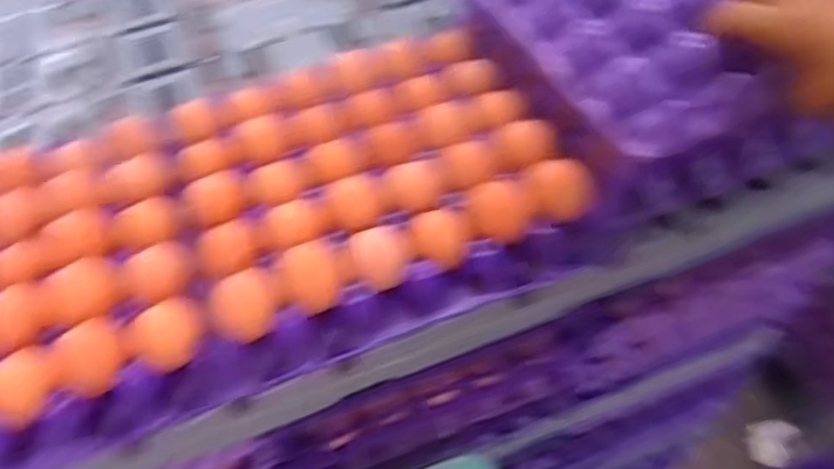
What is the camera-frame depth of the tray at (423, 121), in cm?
52.4
